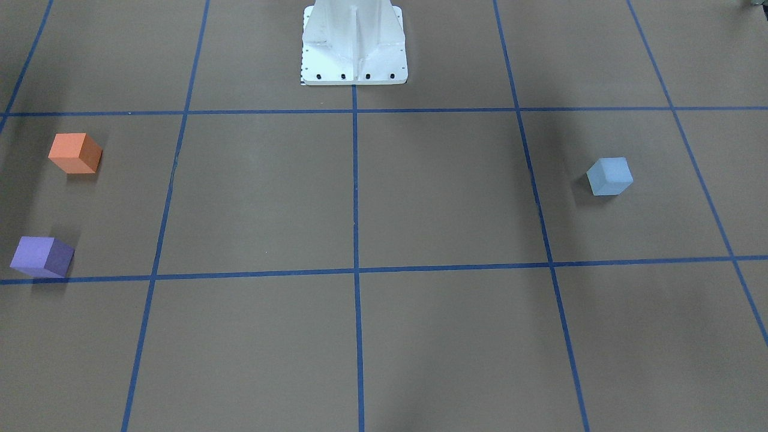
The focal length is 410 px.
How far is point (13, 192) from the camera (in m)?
0.862
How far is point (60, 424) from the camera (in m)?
0.699
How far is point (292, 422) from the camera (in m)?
0.718
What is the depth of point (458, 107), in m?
1.014
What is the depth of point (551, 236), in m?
0.885
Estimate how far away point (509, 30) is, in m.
1.129
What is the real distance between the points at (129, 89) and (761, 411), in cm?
147.4
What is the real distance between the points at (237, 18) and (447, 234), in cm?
80.3
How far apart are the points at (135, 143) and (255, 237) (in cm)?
36.7
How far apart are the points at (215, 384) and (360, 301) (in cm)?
29.5
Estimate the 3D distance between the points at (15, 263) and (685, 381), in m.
1.251
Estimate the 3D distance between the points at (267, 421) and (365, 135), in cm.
62.2
